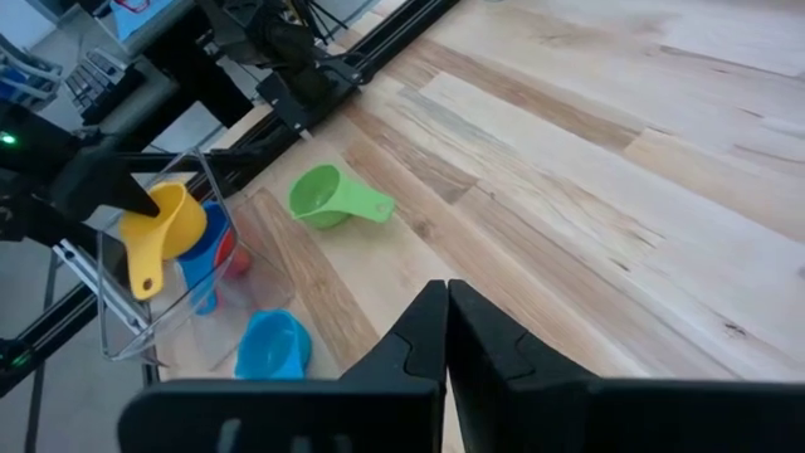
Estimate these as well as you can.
Could you tell me the side and height adjustment to line the gripper up with the medium blue cup at (274, 344)?
Answer: Needs 140 mm to the left and 186 mm down to point at the medium blue cup at (274, 344).
Horizontally speaking, is the yellow plastic measuring cup at (160, 237) right of the tool tip? Answer yes or no.
Answer: No
how far till the fingertips are even with the yellow plastic measuring cup at (160, 237)
Answer: The yellow plastic measuring cup at (160, 237) is 274 mm ahead.
how far is the green cup at (331, 196) off the gripper centerline, left or right?
Answer: Roughly 99 mm to the left.
if the hand moves 160 mm straight ahead, does it still fall short of the medium blue cup at (274, 344)
Answer yes or no.
Answer: Yes
